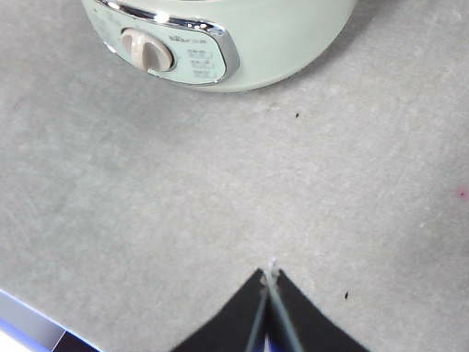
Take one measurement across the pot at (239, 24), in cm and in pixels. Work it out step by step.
Actual span: about 19.6 cm
Edge pixels: (99, 35), (337, 35)
Apparent span = 337 - 99 = 238 px
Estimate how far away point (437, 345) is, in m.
0.33
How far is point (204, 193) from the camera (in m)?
0.37
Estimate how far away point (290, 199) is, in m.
0.36
